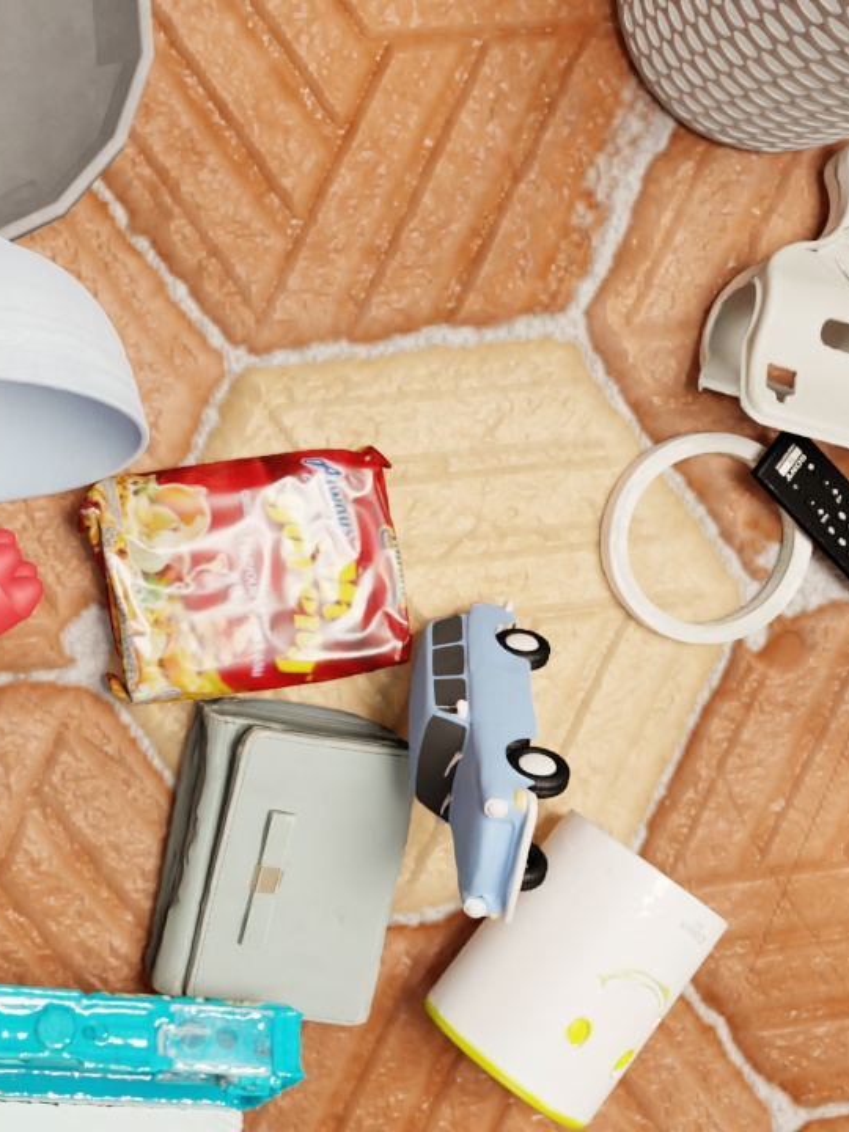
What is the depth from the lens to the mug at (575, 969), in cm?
61.1
